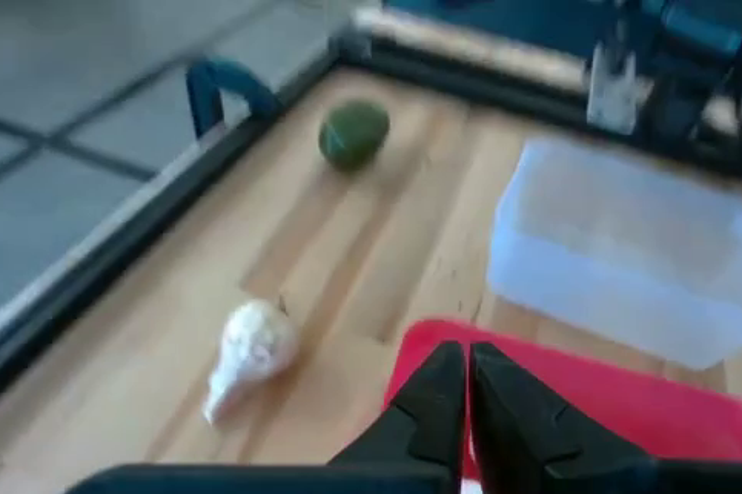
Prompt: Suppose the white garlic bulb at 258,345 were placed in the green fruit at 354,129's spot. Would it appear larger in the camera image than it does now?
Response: no

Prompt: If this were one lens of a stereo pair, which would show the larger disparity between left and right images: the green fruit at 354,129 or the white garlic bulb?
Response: the white garlic bulb

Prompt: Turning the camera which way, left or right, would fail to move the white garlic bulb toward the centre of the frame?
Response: right

